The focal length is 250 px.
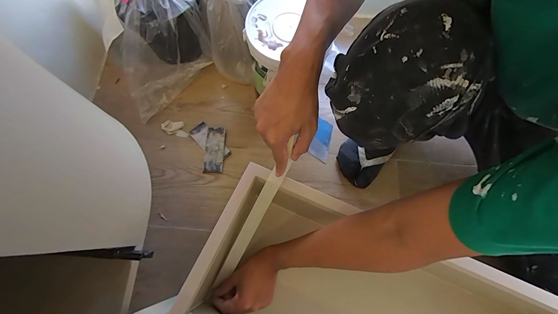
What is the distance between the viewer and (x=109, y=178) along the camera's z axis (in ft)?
1.220

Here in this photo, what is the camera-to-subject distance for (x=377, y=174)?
0.597 m

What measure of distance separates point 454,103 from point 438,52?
4.1cm

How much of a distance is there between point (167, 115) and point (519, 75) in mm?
660

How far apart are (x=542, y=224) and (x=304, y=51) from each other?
0.901 feet

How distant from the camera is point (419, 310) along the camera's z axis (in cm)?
56.3

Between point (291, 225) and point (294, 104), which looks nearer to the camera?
point (294, 104)

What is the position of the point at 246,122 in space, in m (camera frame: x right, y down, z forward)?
(-0.083, -0.089, 0.650)

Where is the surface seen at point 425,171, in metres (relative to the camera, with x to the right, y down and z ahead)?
(0.356, 0.035, 0.611)

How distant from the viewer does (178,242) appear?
0.559 m

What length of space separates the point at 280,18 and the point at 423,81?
0.386 m

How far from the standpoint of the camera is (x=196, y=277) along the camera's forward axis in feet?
1.230

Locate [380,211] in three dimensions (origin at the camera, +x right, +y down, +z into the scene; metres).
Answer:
(0.134, 0.072, 0.332)

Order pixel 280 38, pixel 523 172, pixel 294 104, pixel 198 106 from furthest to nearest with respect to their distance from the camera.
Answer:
pixel 198 106 → pixel 280 38 → pixel 294 104 → pixel 523 172

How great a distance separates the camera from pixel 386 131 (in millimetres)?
235

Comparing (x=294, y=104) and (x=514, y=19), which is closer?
(x=514, y=19)

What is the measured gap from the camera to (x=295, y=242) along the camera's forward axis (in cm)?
43.1

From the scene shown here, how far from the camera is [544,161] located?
0.186 metres

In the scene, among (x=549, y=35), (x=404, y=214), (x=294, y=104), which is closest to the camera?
(x=549, y=35)

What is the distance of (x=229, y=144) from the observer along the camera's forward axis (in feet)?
2.059

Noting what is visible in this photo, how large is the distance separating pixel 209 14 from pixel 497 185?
580mm

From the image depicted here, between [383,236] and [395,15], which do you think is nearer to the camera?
[395,15]

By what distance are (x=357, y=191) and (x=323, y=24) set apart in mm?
404
